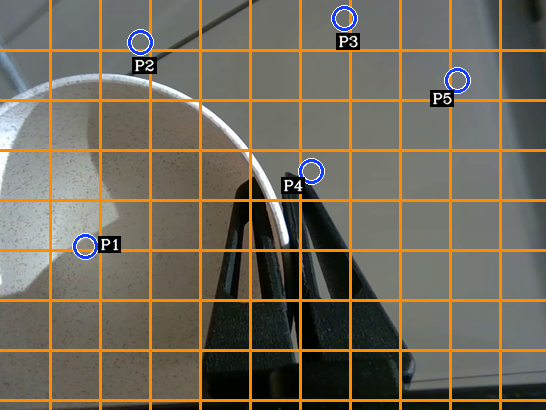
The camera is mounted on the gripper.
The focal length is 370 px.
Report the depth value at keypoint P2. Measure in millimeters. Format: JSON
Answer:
{"value_mm": 248}
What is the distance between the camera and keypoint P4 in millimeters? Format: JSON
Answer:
{"value_mm": 263}
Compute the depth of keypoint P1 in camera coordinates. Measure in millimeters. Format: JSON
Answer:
{"value_mm": 164}
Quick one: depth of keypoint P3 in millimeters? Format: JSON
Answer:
{"value_mm": 217}
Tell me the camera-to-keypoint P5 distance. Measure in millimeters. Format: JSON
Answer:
{"value_mm": 217}
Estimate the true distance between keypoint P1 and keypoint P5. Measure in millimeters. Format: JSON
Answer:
{"value_mm": 216}
